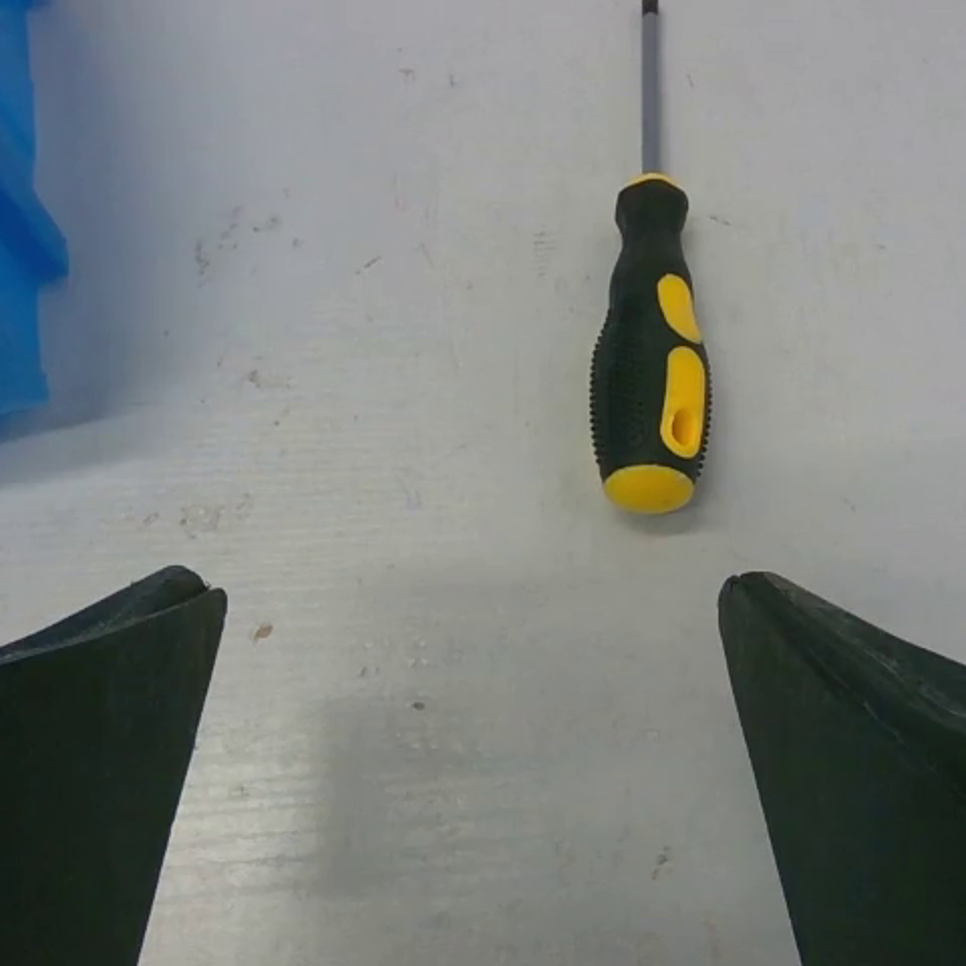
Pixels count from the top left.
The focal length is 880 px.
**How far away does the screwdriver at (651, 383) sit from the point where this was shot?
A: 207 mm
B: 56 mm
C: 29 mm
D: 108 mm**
A

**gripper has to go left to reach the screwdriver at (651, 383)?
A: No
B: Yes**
A

